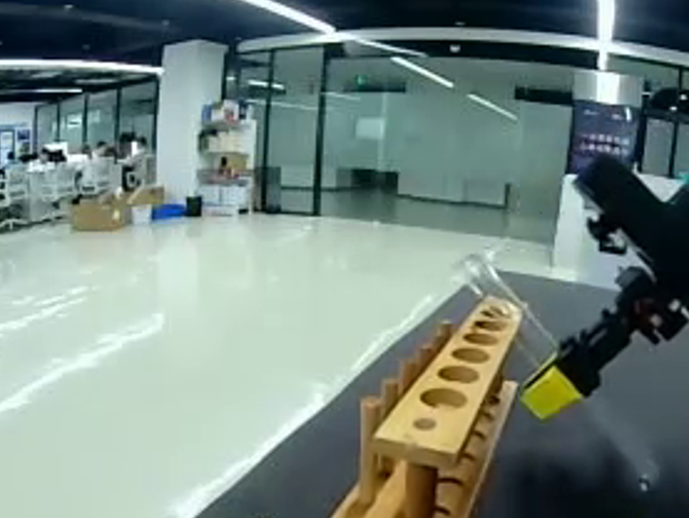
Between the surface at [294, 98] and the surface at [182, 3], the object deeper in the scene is the surface at [294, 98].
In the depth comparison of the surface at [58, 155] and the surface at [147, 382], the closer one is the surface at [147, 382].
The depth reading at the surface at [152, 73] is 22 feet.
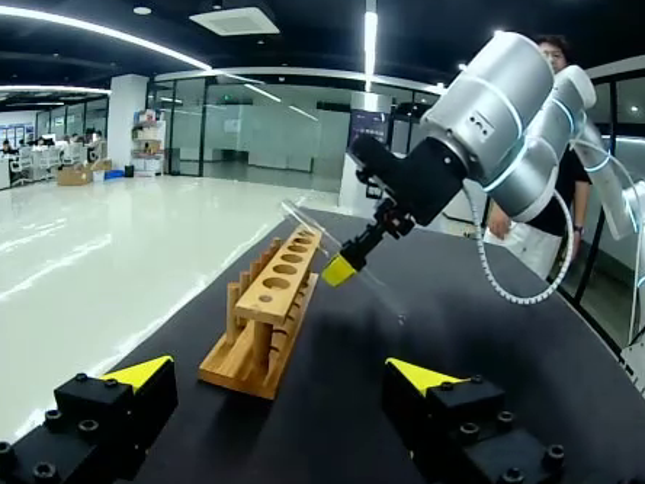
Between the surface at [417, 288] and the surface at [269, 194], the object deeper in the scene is the surface at [269, 194].
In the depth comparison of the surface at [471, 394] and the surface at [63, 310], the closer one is the surface at [471, 394].
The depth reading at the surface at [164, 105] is 18 feet.
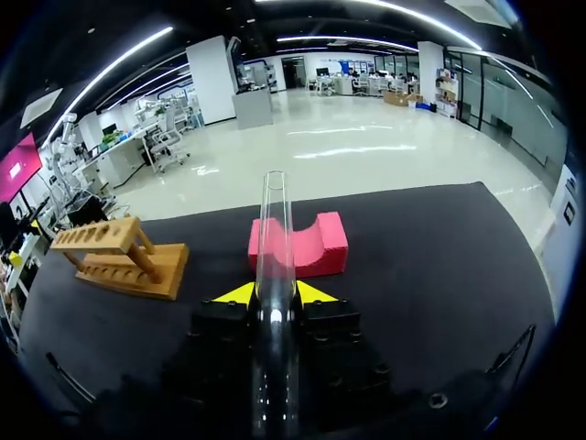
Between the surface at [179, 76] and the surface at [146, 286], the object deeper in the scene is the surface at [179, 76].
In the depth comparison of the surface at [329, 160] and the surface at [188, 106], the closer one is the surface at [329, 160].
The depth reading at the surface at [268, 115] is 11 feet.
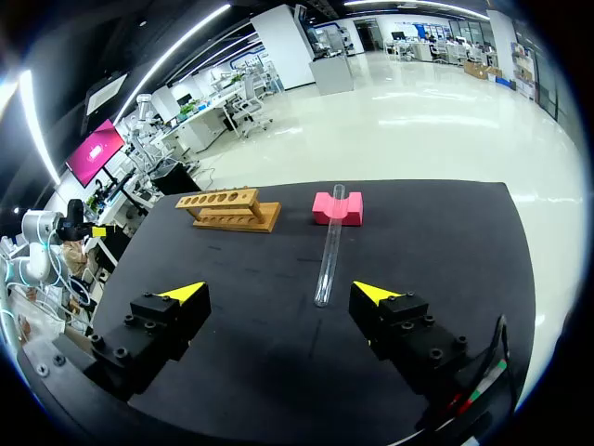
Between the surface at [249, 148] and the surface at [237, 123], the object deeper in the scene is the surface at [237, 123].
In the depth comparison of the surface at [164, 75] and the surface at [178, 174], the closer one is the surface at [178, 174].
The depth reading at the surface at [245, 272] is 1 foot.
